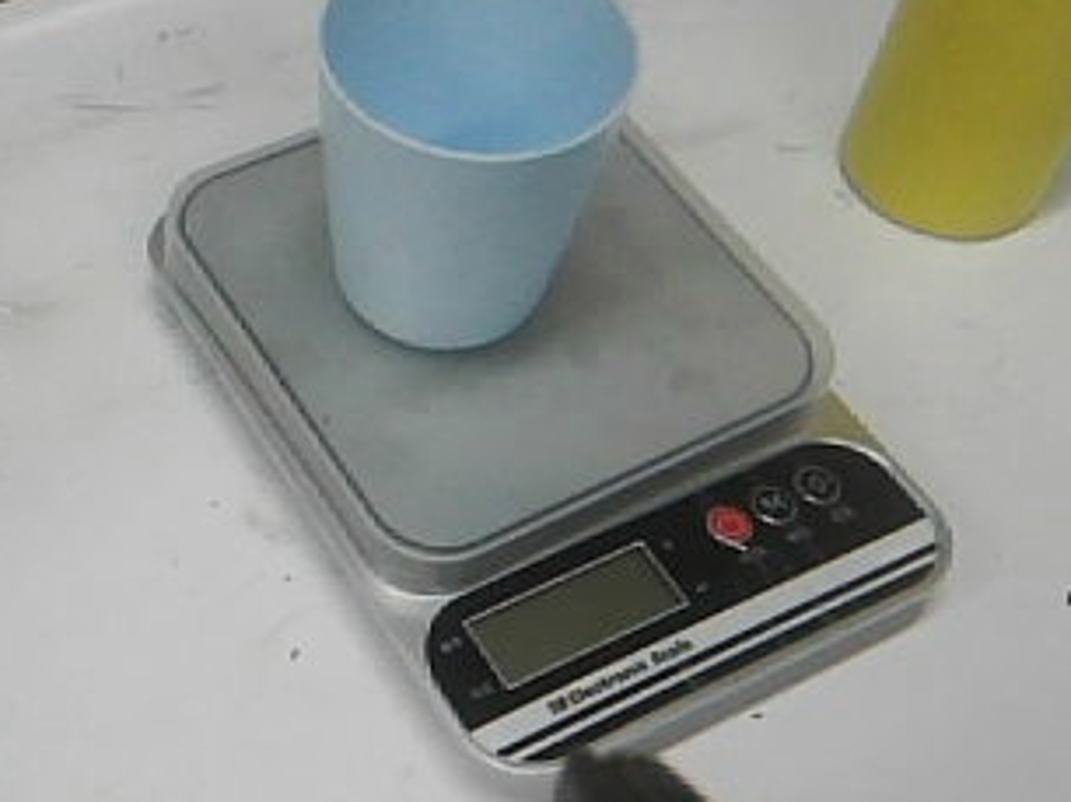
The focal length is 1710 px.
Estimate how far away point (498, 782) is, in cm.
41.8
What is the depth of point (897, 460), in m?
0.481
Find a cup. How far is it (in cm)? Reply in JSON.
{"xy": [481, 61], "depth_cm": 43.3}
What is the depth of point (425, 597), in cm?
42.3
